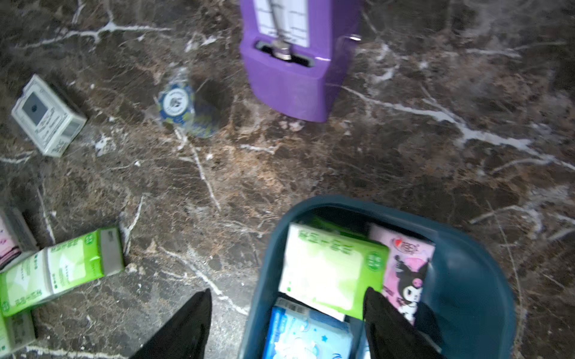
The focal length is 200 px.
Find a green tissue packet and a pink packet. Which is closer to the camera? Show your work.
Green tissue packet: pixel (334, 266), depth ≈ 14.6 cm
Pink packet: pixel (410, 251), depth ≈ 16.6 cm
Depths: 14.6 < 16.6
Answer: green tissue packet
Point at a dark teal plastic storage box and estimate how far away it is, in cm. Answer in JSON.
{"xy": [468, 297], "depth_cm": 14.9}
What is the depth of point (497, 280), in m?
0.128
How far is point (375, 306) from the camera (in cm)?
8.2
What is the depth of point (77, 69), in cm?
29.4
